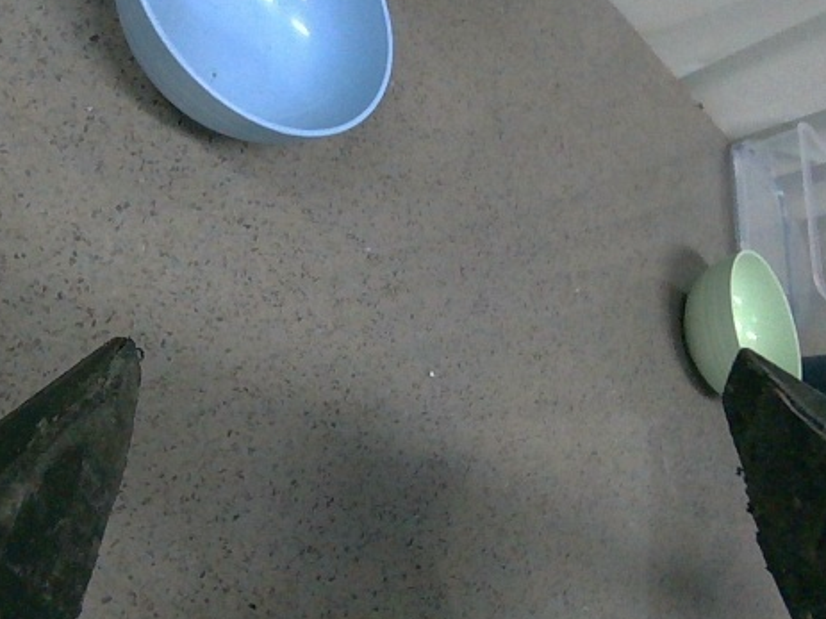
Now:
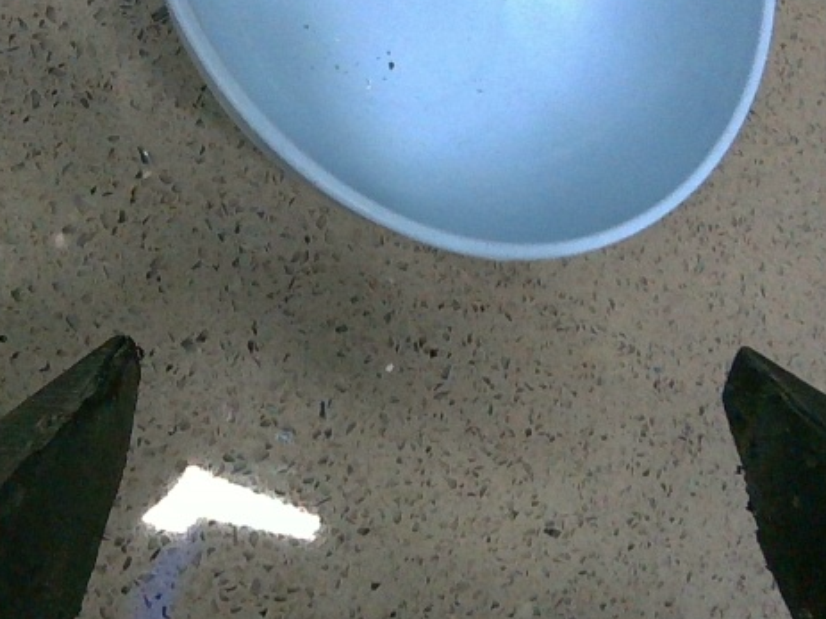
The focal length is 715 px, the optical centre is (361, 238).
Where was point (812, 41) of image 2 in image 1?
[431, 87]
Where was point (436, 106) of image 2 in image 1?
[238, 98]
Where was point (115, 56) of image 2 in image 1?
[72, 57]
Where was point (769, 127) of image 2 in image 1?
[413, 128]
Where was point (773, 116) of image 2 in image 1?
[414, 123]
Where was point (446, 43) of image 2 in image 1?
[240, 68]
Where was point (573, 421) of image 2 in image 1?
[325, 271]
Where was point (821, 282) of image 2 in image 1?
[450, 212]
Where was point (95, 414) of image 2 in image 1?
on the gripper
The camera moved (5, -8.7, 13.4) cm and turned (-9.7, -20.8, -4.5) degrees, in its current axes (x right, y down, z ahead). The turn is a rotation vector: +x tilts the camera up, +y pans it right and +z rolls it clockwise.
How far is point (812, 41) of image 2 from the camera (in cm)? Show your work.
Same point in image 1: (431, 87)
Lens distortion: small
Corrected for the turn = (431, 87) rotated by (9.7, 20.8, 4.5) degrees = (749, -55)
Parallax in y = -55 - 41 = -96 px
Pixels from centre = -55 - 238 = -293 px
Depth = (focal length × move down - pixels from centre × move ahead) / parallax = (715 × (-8.7) - (-293) × 13.4) / (-96) = (-6220.5 - (-3926.2)) / (-96) = -2294.3 / (-96) = 23.9 cm
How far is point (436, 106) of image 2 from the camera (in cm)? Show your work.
Same point in image 1: (238, 98)
Lens distortion: small
Corrected for the turn = (238, 98) rotated by (9.7, 20.8, 4.5) degrees = (519, -35)
Parallax in y = -35 - 106 = -141 px
Pixels from centre = -35 - 238 = -273 px
Depth = (focal length × move down - pixels from centre × move ahead) / parallax = (715 × (-8.7) - (-273) × 13.4) / (-141) = (-6220.5 - (-3658.2)) / (-141) = -2562.3 / (-141) = 18.2 cm
